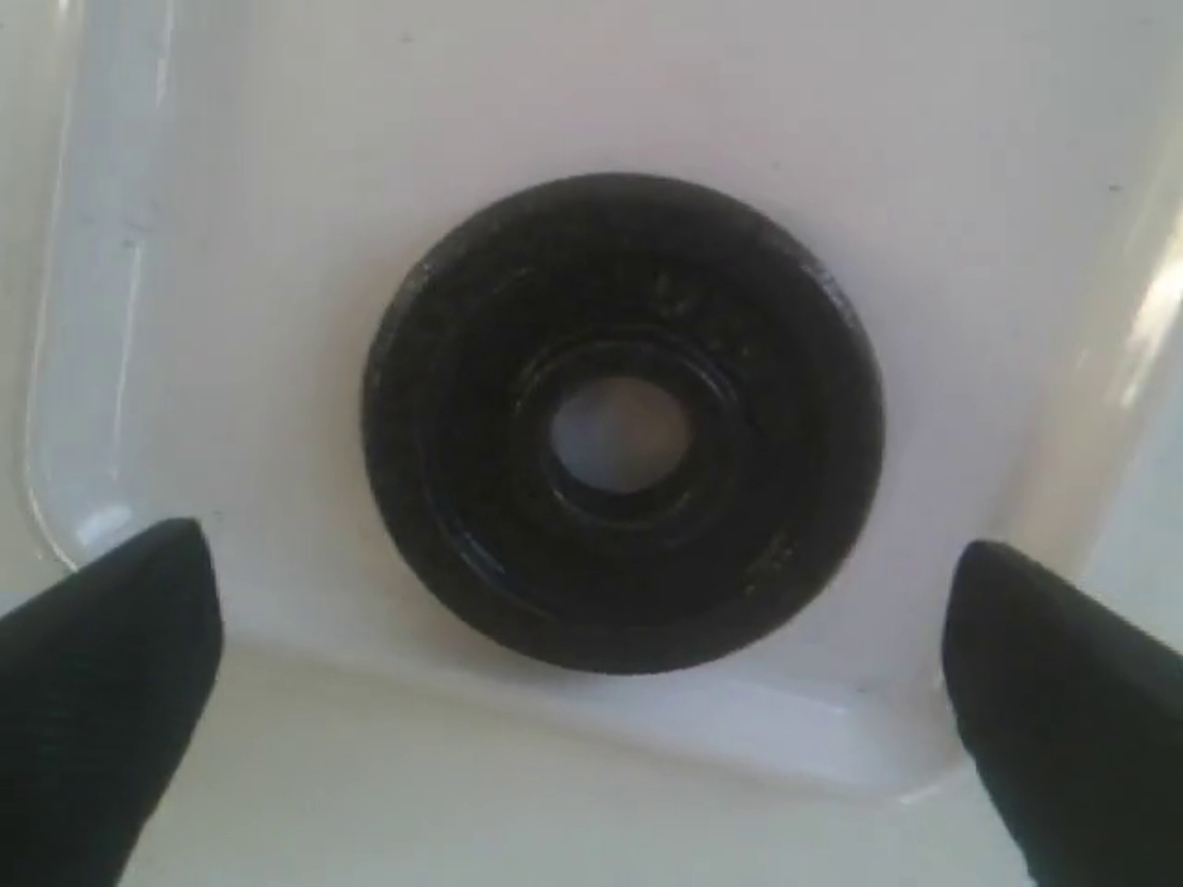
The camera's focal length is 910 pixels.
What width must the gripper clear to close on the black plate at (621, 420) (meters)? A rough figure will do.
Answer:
0.09 m
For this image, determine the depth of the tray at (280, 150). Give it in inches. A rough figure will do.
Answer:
7 in
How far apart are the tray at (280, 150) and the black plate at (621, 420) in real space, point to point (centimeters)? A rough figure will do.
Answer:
8 cm
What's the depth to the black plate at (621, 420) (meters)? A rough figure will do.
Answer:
0.18 m
